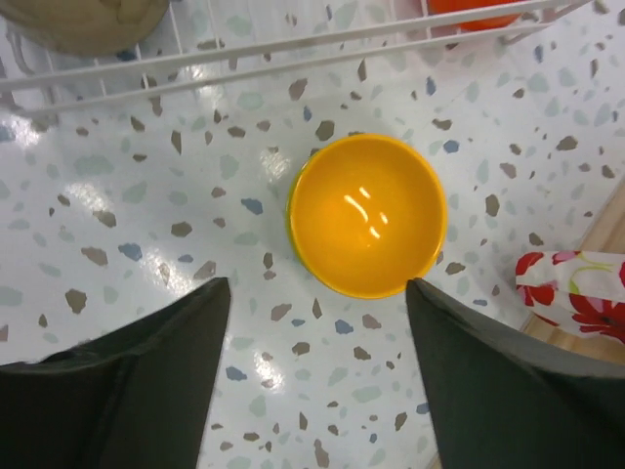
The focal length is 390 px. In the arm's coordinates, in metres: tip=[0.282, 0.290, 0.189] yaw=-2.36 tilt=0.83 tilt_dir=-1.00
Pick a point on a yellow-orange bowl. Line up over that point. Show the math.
Yellow-orange bowl: pixel (367, 207)
Where the gripper would land: (271, 246)
Gap right in the image ≈ 0.073 m
Gap up in the image ≈ 0.033 m
Image right, in the arm's axes = (cos(yaw), sin(yaw)) = (cos(-2.36), sin(-2.36)) = (-0.710, -0.704)
Image up, in the arm's axes = (-sin(yaw), cos(yaw)) = (0.704, -0.710)
Move = gap right × image right + gap up × image up = 0.073 × (-0.710, -0.704) + 0.033 × (0.704, -0.710) = (-0.029, -0.075) m
Target = tip + move = (0.282, 0.290) + (-0.029, -0.075) = (0.253, 0.215) m
Length of the move = √((-0.029)² + (-0.075)²) = 0.080 m
Already lined up (within 0.02 m)? 0.080 ≥ 0.02, so no
